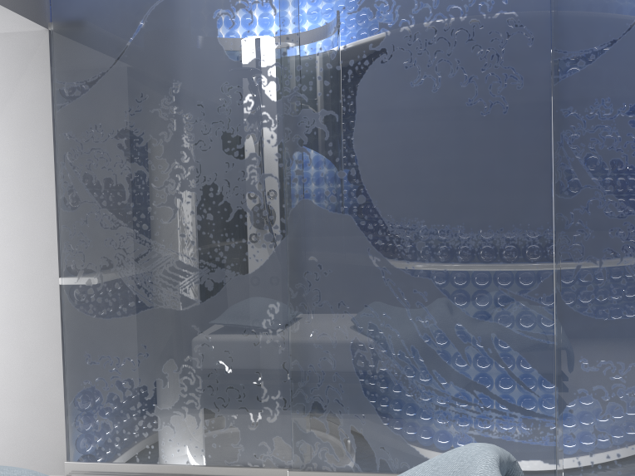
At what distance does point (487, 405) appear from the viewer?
119 inches

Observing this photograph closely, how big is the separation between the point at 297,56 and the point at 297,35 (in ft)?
0.28

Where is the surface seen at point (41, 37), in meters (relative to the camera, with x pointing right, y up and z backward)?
(-1.22, 0.89, -3.21)

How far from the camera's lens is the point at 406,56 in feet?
9.77

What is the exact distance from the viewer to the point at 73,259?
3225mm

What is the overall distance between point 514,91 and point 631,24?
19.2 inches

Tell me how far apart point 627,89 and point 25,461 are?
9.89 ft

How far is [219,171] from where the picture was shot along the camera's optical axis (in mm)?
3122

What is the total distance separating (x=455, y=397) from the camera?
3.03 meters

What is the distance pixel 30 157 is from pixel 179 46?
2.76ft

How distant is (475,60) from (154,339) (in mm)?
1781

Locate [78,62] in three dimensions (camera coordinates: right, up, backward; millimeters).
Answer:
(-1041, 764, -3175)

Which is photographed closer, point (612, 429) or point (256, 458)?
point (612, 429)

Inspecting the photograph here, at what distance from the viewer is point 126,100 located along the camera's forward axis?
3.16 metres

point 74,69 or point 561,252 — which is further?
point 74,69

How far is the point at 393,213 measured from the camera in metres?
3.02

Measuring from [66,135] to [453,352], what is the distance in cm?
190

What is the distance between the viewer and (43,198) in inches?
128

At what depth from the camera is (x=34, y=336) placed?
10.8ft

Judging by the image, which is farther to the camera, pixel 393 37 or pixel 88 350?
pixel 88 350

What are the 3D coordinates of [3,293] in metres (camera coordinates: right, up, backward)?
(-1.42, -0.25, -3.30)
